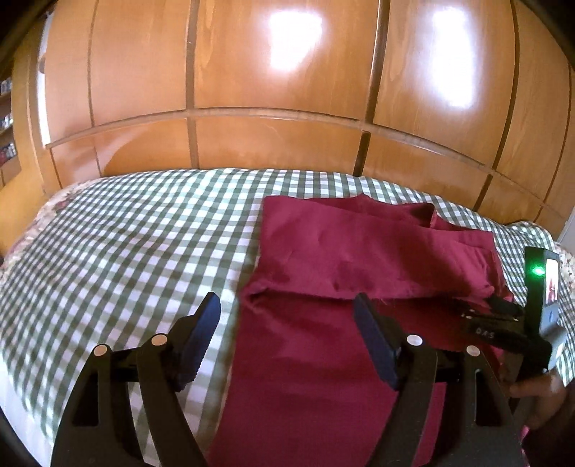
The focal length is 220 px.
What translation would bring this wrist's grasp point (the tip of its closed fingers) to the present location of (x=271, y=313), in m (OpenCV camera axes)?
(-0.016, 0.038, 0.089)

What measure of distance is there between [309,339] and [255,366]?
5.7 centimetres

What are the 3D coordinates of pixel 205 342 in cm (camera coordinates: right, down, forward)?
(-3.7, 4.5, 8.8)

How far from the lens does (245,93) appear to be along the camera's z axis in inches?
15.19

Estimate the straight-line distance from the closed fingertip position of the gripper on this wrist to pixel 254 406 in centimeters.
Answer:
10.7

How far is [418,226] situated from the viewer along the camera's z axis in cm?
31.0

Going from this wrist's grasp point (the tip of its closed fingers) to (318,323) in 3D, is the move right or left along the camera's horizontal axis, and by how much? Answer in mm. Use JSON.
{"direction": "right", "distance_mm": 31}

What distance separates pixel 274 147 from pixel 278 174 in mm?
68

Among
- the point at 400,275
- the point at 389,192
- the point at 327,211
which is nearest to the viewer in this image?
the point at 400,275

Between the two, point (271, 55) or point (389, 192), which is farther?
point (389, 192)

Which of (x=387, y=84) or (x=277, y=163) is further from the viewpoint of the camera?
(x=277, y=163)

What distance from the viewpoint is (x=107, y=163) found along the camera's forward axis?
1.640 feet

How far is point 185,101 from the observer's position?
1.296 ft

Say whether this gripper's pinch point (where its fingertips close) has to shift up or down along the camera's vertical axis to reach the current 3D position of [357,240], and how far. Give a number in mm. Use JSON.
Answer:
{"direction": "up", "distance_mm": 37}

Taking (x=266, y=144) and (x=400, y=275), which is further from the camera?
(x=266, y=144)

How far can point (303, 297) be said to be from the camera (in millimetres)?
236

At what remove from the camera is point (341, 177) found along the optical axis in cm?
45.6

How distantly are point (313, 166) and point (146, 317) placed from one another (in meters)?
0.436

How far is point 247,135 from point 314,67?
21.1cm

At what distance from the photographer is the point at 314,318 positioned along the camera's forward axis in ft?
0.715

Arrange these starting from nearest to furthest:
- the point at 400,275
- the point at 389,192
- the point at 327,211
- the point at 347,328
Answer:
the point at 347,328 → the point at 400,275 → the point at 327,211 → the point at 389,192

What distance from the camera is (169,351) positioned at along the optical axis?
67 mm

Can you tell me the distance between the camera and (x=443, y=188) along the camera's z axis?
1.537ft

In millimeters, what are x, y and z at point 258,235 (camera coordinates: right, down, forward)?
(-41, -9, 319)

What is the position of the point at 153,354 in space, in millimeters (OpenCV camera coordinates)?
(-48, 40, 62)

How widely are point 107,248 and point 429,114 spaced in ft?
2.185

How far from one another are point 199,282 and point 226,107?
375 millimetres
